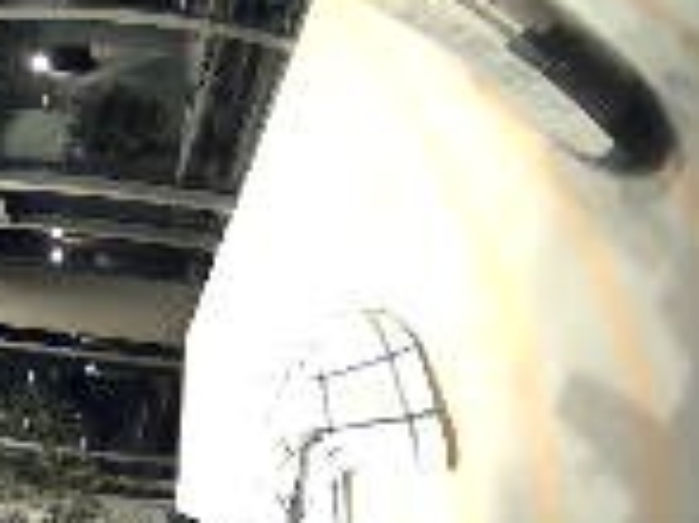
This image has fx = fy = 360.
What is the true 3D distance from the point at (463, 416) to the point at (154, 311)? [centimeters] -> 278.1
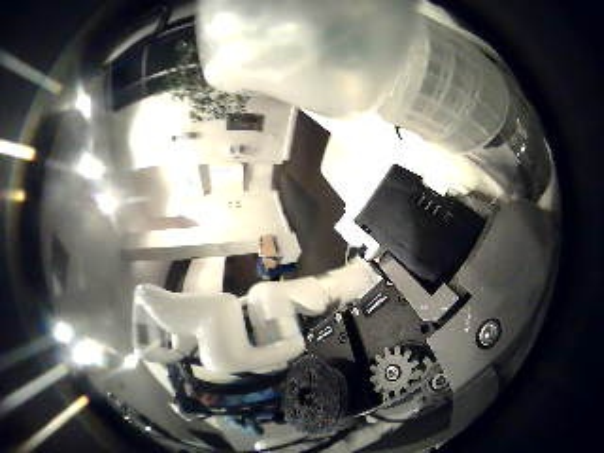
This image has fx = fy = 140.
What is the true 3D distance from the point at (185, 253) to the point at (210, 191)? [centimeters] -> 174.4
